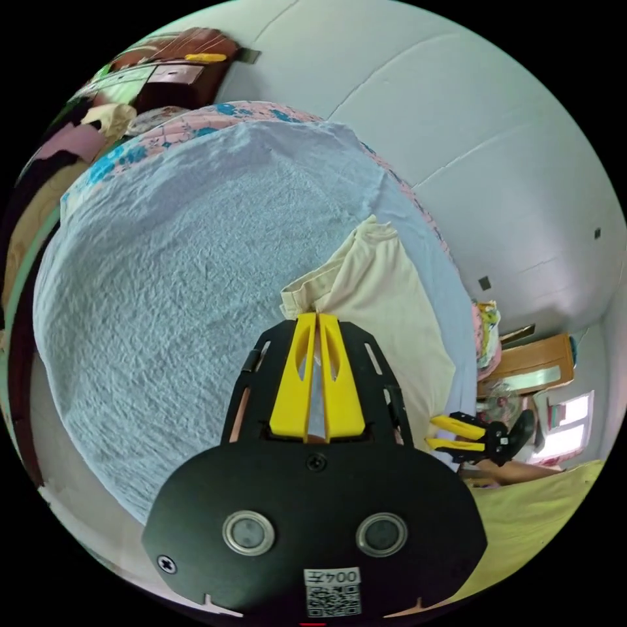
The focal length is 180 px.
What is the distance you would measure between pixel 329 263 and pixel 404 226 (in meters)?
0.499

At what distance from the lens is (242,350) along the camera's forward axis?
0.185 m

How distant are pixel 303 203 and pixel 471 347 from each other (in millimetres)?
1121

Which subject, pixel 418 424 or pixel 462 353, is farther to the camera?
pixel 462 353

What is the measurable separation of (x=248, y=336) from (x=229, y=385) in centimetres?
5.6

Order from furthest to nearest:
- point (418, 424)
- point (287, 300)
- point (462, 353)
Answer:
point (462, 353) > point (418, 424) > point (287, 300)

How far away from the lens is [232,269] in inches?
7.76

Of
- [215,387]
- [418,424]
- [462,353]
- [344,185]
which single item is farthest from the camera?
[462,353]

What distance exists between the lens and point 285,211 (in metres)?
0.266

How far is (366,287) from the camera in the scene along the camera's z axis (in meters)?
0.316

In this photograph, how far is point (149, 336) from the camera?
0.132m

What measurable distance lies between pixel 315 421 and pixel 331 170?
1.828ft

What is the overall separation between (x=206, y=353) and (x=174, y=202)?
19.0cm

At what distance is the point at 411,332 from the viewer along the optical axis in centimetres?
37.4

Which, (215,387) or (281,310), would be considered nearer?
(215,387)

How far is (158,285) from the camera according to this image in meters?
0.144

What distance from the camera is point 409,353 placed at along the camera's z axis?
34.9 cm

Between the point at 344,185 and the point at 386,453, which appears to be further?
the point at 344,185

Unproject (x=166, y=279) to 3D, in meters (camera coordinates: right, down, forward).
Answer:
(-0.153, -0.041, 0.151)

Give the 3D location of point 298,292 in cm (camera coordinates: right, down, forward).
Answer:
(-2.0, -3.2, 21.7)

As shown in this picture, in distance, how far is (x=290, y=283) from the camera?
23.9cm

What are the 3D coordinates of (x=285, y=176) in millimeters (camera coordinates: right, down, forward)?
(-57, -271, 285)

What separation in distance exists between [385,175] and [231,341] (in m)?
0.932
